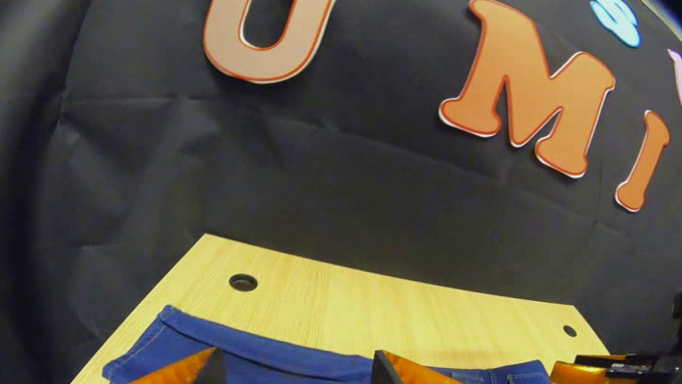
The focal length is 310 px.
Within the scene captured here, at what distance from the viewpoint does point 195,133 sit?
581 millimetres

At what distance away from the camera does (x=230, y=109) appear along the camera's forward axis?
0.559 meters

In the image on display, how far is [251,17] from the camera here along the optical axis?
47.2cm

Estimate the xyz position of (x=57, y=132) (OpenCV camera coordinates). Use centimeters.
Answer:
(-63.4, -19.0, 45.4)

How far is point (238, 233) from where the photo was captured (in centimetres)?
70.0

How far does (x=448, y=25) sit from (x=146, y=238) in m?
0.875

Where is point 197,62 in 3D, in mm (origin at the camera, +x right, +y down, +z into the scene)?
(-276, -309, 513)

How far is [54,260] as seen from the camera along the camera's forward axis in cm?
47.9

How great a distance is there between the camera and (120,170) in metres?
0.576

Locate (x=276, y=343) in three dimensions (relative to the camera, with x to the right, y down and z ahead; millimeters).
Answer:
(-98, 274, 416)

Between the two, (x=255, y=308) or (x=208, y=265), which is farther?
(x=208, y=265)

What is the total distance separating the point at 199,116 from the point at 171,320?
45.3cm

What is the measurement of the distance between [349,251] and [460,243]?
27.0cm

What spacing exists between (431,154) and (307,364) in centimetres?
48.5

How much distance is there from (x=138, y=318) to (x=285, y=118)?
1.606 ft

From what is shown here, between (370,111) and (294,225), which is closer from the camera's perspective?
(370,111)

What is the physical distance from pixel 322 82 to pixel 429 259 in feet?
1.679

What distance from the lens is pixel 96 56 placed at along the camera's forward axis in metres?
0.440

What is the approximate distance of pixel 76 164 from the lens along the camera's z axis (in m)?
0.508

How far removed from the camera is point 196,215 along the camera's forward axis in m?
0.676

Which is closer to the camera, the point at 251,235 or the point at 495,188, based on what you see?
the point at 495,188
